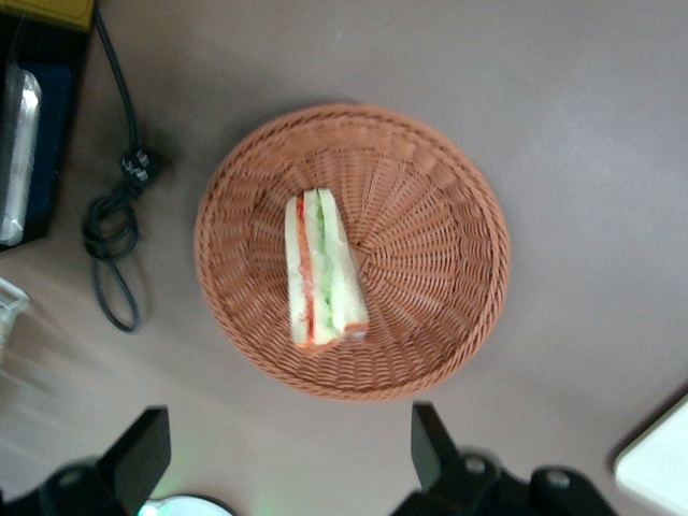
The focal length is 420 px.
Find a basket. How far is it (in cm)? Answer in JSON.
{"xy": [453, 183], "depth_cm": 36.6}
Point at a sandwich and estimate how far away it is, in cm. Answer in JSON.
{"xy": [321, 272], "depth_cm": 35.4}
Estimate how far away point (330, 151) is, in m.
0.394
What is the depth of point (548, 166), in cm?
38.4
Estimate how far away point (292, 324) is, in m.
0.339
